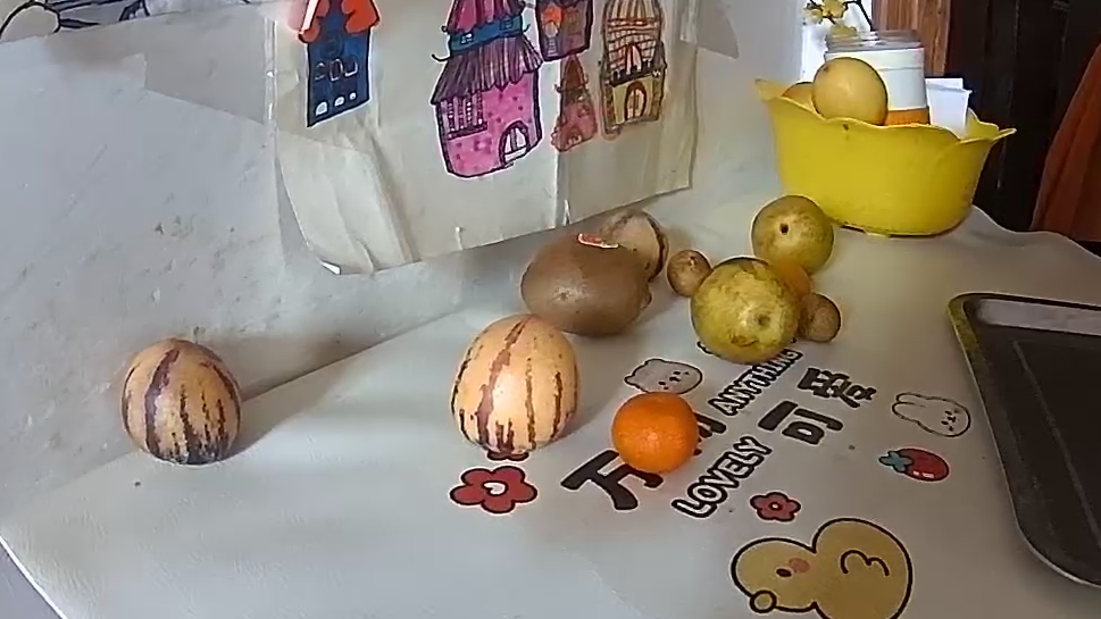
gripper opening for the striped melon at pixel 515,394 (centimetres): 4.7
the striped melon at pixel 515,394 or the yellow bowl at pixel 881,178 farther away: yellow bowl
